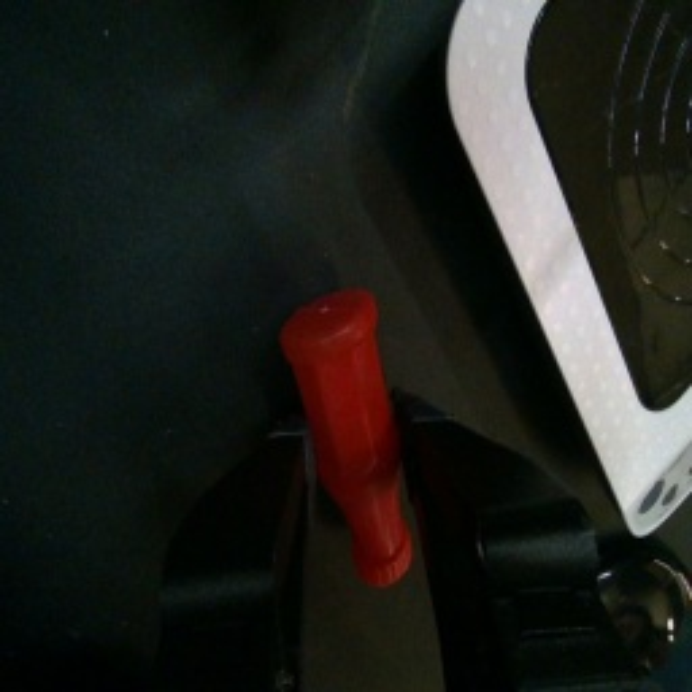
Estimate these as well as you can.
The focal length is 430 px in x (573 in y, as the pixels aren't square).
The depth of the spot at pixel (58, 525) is 12.5 centimeters.
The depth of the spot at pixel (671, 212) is 12.4 centimeters.
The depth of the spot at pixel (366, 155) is 12.0 centimeters.
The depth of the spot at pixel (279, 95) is 11.1 centimeters.
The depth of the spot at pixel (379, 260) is 12.8 centimeters.
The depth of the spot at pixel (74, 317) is 11.3 centimeters.
